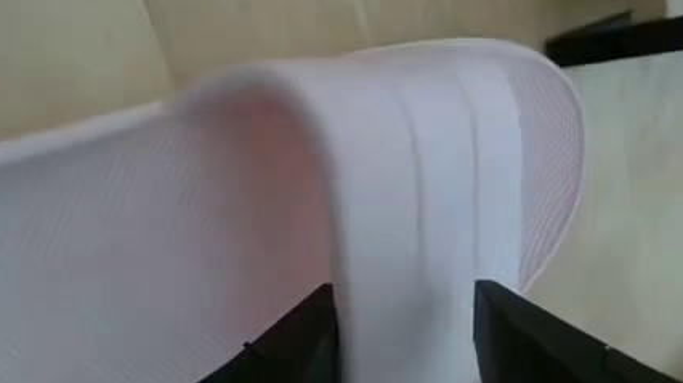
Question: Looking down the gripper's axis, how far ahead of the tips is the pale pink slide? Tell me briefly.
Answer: The pale pink slide: 1.6cm.

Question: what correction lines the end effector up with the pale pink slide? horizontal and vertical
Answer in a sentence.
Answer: Adjust 7.8cm to the left and 0.2cm up.

